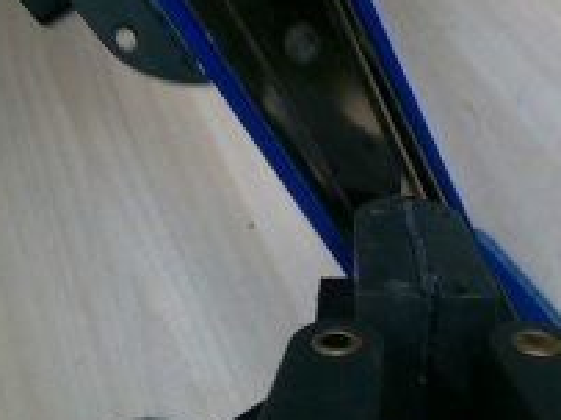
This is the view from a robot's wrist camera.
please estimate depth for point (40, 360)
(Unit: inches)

7.1 in

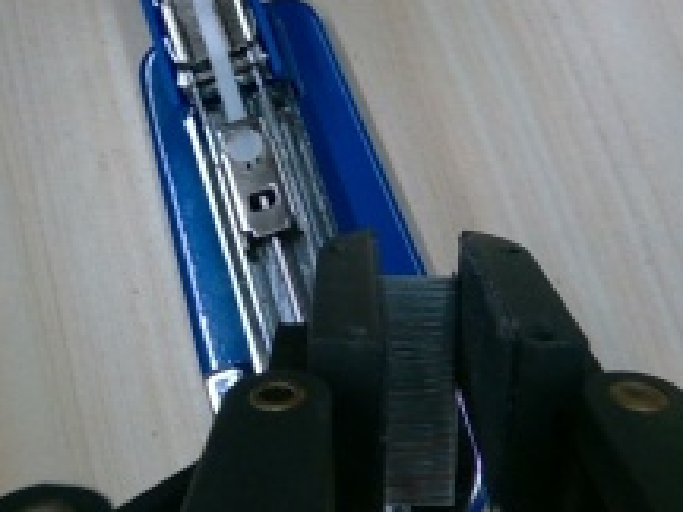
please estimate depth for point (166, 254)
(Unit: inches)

6.9 in

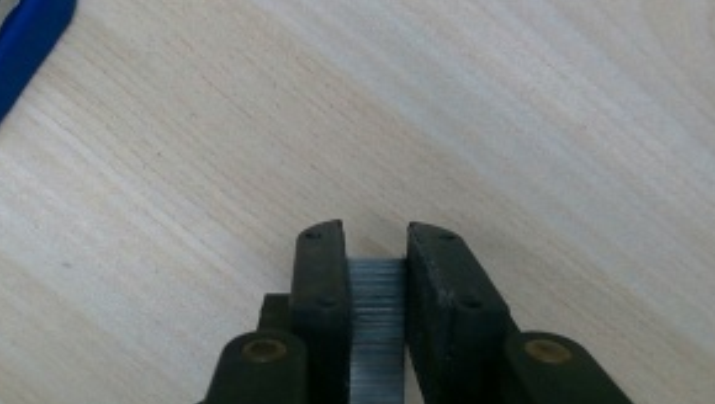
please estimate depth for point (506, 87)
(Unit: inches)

4.9 in

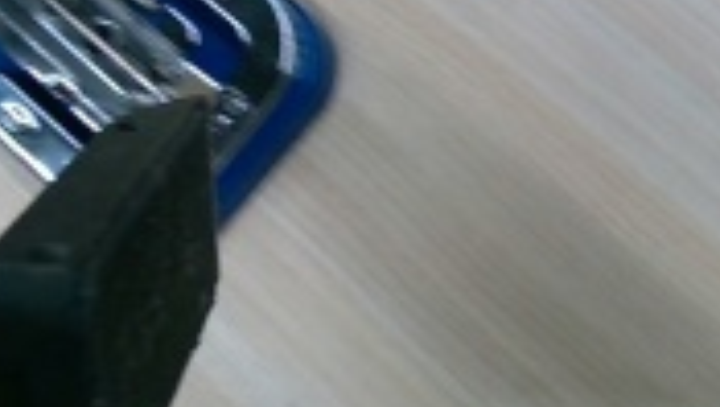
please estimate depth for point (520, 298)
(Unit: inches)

6.5 in

